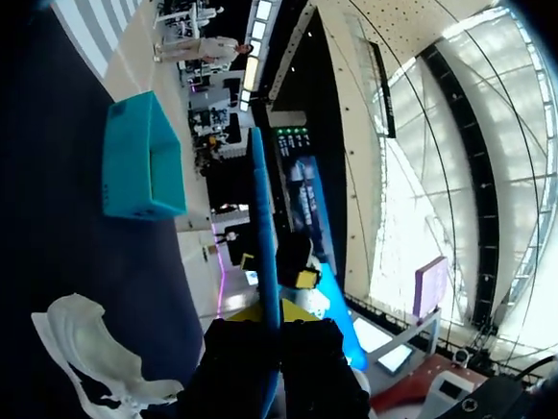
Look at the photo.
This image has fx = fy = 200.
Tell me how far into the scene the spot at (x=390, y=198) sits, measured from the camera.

The camera is 497.3 cm from the spot at (x=390, y=198).

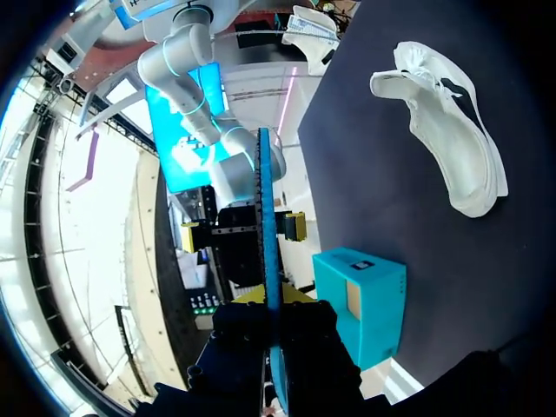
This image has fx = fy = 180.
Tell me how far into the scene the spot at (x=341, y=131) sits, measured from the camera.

The camera is 53.4 cm from the spot at (x=341, y=131).

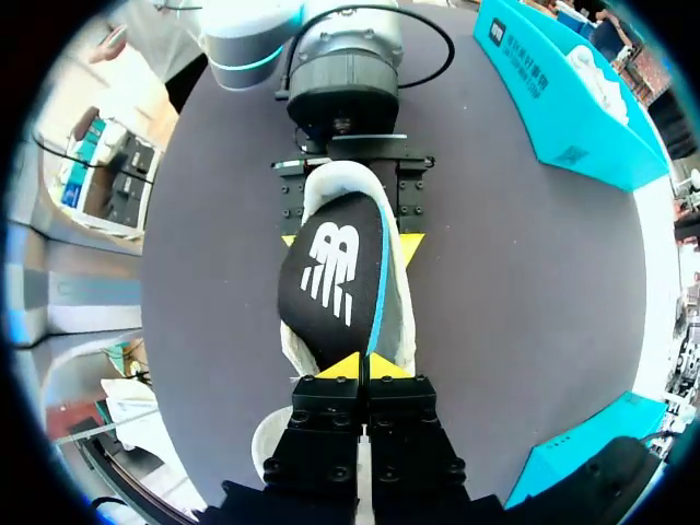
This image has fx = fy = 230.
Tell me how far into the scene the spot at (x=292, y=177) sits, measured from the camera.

The camera is 17.3 cm from the spot at (x=292, y=177).

